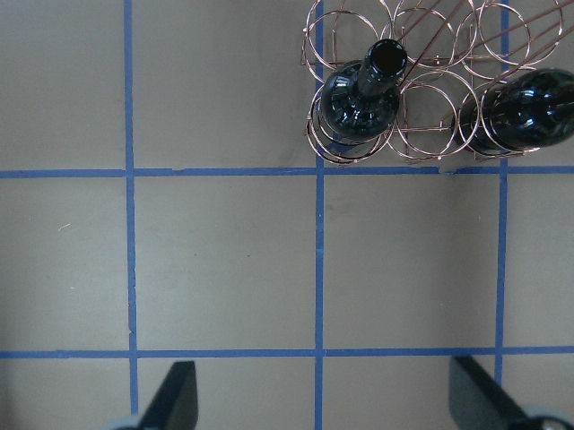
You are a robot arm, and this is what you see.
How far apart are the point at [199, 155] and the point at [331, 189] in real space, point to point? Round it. 0.18 m.
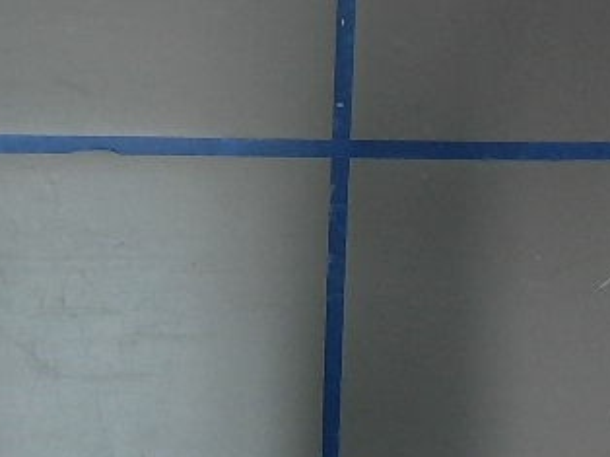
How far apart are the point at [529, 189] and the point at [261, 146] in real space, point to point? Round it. 0.15 m.
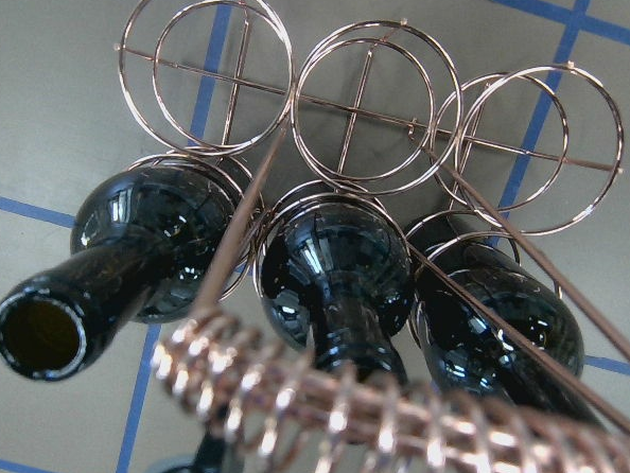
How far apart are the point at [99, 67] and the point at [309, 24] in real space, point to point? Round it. 0.15 m.
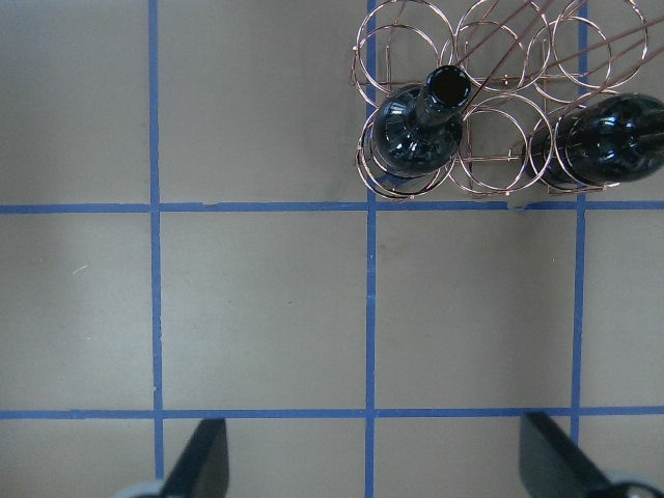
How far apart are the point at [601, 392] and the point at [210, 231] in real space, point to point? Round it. 0.49 m.
